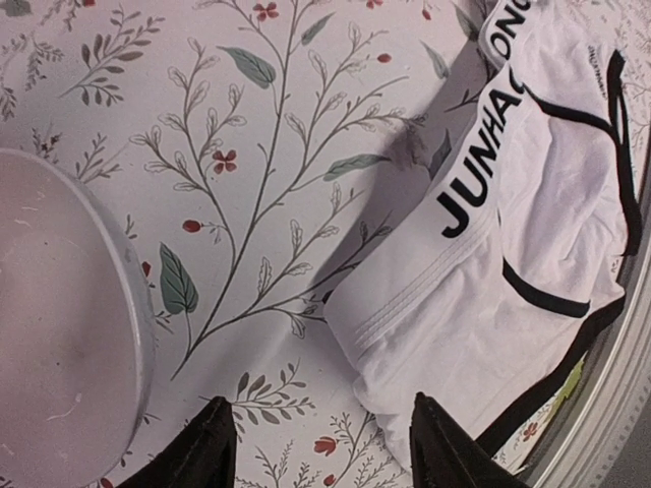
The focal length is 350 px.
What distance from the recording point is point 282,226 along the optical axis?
157mm

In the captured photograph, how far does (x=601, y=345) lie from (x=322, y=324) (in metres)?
0.248

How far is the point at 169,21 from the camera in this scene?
146 mm

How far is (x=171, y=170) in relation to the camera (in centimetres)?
14.7

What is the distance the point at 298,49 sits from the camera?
6.27 inches

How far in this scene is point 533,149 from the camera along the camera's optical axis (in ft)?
0.611

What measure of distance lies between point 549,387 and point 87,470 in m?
0.258

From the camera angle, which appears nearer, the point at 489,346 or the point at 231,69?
the point at 231,69

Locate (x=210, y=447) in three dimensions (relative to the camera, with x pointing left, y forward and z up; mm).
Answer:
(28, 72, -52)

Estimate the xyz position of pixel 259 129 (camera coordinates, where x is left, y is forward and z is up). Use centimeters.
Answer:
(2.9, 15.5, 5.1)

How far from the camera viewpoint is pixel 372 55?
0.549 ft

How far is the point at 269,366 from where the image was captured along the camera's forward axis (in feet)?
0.507

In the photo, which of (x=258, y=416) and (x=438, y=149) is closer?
(x=258, y=416)

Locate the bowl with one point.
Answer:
(51, 336)

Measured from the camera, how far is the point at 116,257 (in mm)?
82

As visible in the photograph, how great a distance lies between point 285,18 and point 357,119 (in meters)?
0.069

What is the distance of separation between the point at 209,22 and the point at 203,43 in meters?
0.013
